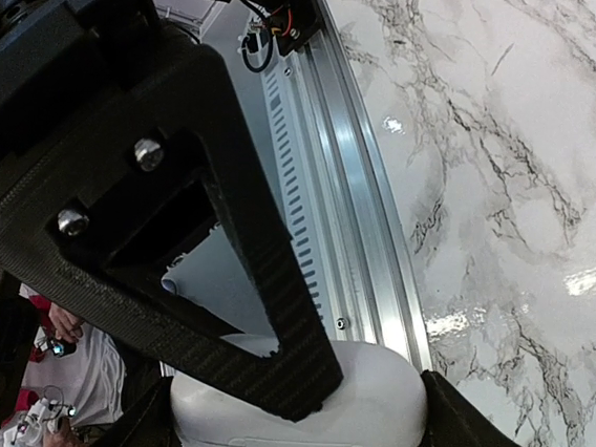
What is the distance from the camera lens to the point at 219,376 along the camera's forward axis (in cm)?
6.7

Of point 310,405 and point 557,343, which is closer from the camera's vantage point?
point 310,405

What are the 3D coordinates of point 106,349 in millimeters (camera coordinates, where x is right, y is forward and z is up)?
(-518, 850, -346)

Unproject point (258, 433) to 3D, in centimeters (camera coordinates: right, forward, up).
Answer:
(-0.9, 7.4, -4.9)

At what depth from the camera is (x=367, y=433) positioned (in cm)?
7.3

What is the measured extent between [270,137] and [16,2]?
1.096 feet

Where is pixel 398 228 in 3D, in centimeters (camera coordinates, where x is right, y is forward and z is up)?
(7.5, 26.6, -0.4)

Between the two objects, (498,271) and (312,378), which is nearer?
(312,378)

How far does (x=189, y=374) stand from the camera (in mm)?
67

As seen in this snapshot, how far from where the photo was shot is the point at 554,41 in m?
0.17

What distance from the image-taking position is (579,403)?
14.8cm

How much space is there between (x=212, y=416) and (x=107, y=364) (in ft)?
3.20

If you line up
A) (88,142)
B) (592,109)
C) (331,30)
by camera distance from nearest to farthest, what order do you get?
(88,142), (592,109), (331,30)

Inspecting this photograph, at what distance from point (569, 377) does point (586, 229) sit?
8.6cm

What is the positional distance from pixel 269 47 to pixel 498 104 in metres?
0.31

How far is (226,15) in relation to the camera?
554 millimetres

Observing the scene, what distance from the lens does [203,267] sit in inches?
20.16

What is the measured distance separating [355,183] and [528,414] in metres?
0.22

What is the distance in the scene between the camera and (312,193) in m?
0.34

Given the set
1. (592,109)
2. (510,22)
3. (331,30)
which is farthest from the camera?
(331,30)

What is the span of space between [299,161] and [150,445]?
312mm

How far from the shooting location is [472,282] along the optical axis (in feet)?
0.70

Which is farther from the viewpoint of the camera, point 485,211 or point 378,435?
point 485,211
